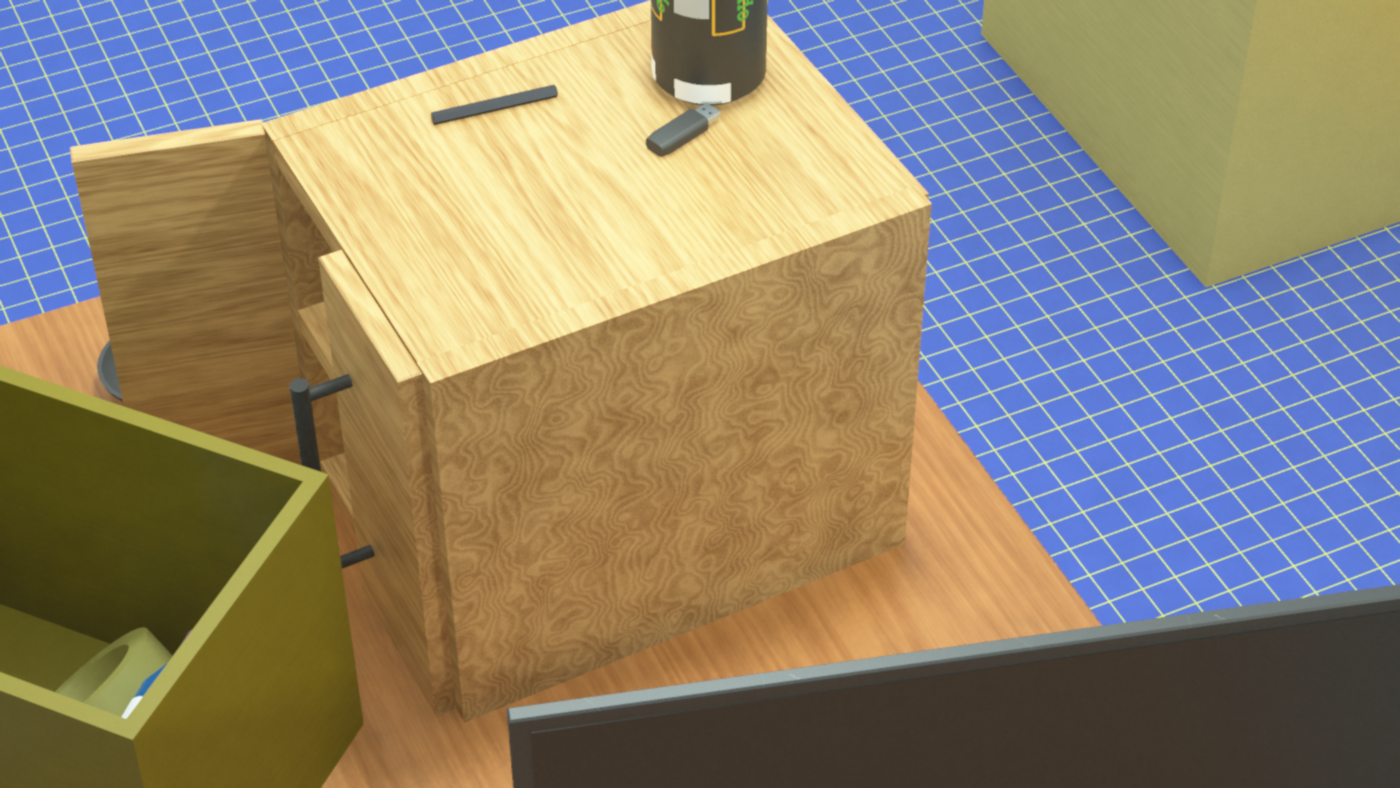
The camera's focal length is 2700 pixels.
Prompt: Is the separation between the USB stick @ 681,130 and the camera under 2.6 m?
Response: yes

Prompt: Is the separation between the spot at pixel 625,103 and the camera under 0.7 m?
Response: no

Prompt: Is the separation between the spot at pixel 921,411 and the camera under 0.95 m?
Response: no

